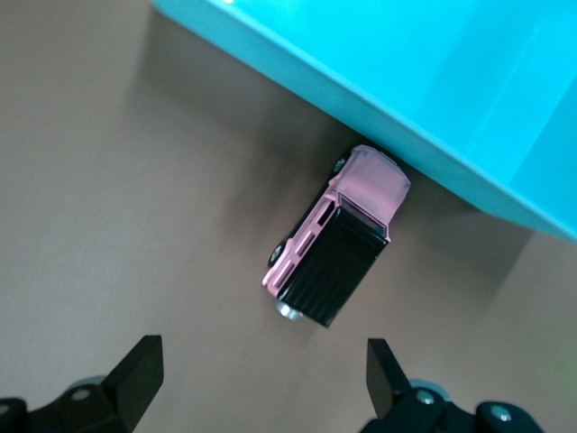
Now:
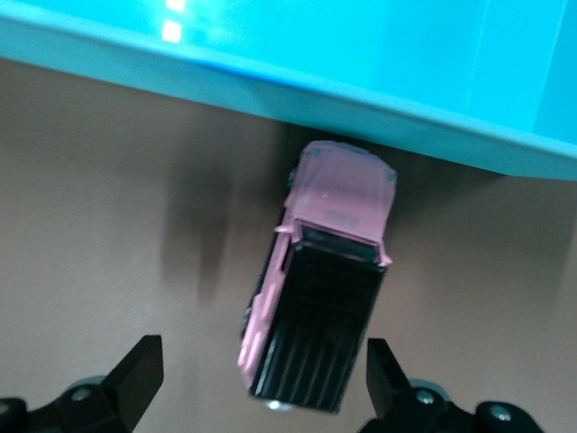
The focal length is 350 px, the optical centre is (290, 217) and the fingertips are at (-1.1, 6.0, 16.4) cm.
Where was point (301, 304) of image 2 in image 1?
[328, 247]
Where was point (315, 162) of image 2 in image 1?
[361, 159]
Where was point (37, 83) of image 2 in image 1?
[187, 43]
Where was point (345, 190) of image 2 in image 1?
[375, 184]
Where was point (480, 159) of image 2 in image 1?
[468, 193]
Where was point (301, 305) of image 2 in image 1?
[328, 248]
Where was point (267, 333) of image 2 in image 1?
[298, 261]
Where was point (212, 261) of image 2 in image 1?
[263, 208]
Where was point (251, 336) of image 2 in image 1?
[281, 263]
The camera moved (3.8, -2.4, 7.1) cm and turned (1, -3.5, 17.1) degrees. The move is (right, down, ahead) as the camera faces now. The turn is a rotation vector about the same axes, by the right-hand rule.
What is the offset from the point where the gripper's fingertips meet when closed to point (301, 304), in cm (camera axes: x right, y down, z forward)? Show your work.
Same point in image 1: (328, 247)
Lens distortion: small
Without the rotation = (328, 247) rotated by (-1, 3.5, -17.1) degrees = (358, 238)
Disparity in y = 238 - 304 = -66 px
Pixels from centre = 238 - 217 = 21 px
Depth = (focal length × move down - pixels from centre × move ahead) / disparity = (350 × (-2.4) - 21 × 7.1) / (-66) = (-840 - 149.1) / (-66) = -989.1 / (-66) = 15.0 cm
Right of the camera = (x - centre x) × depth / focal length = (301 - 290) × 15.0 / 350 = 0.5 cm
Down from the camera = (y - centre y) × depth / focal length = (304 - 217) × 15.0 / 350 = 3.7 cm
From the fingertips = (right, down, depth) - fingertips = (0.5, 3.7, 15.0) - (-1.1, 6.0, 16.4) = (1.6, -2.3, -1.4) cm
Would closing now pinch that exact spot? no
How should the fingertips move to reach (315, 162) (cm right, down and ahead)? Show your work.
Same point in image 1: (361, 159)
Lens distortion: small
Without the rotation = (361, 159) rotated by (-1, 3.5, -17.1) degrees = (363, 143)
Disparity in x = 363 - 315 = 48 px
Pixels from centre = 363 - 290 = 73 px
Depth = (focal length × move right - pixels from centre × move ahead) / disparity = (350 × 3.8 - 73 × 7.1) / 48 = (1330 - 518.3) / 48 = 811.7 / 48 = 16.9 cm
Right of the camera = (x - centre x) × depth / focal length = (315 - 290) × 16.9 / 350 = 1.2 cm
Down from the camera = (y - centre y) × depth / focal length = (162 - 217) × 16.9 / 350 = -2.7 cm
From the fingertips = (right, down, depth) - fingertips = (1.2, -2.7, 16.9) - (-1.1, 6.0, 16.4) = (2.3, -8.7, 0.5) cm
Would closing now pinch that exact spot? no
